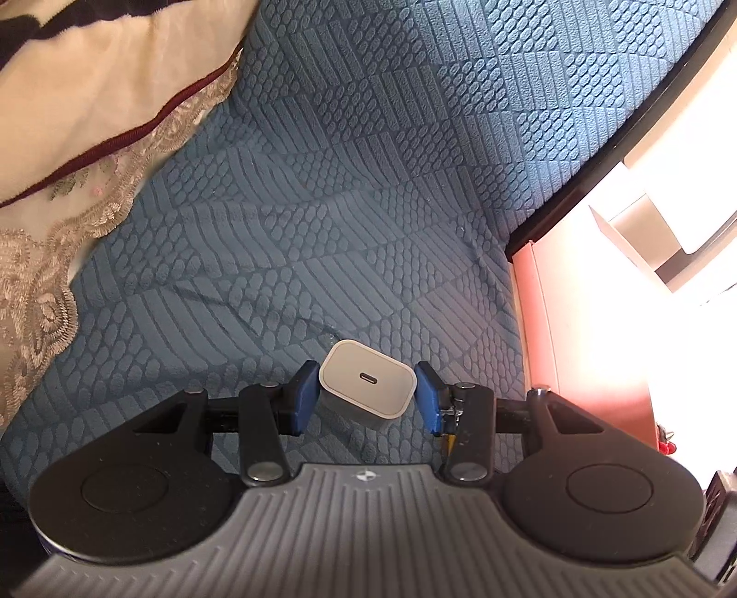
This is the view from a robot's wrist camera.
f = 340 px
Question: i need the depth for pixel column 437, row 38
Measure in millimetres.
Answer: 239 millimetres

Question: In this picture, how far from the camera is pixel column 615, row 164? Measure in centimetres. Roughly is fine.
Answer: 29 centimetres

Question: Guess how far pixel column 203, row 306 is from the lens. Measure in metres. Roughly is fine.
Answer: 0.19 metres

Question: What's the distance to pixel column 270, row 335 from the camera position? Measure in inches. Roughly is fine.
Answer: 8 inches

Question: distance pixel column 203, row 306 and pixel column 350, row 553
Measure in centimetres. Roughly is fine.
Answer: 18 centimetres

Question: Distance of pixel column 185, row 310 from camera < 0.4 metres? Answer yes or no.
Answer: yes

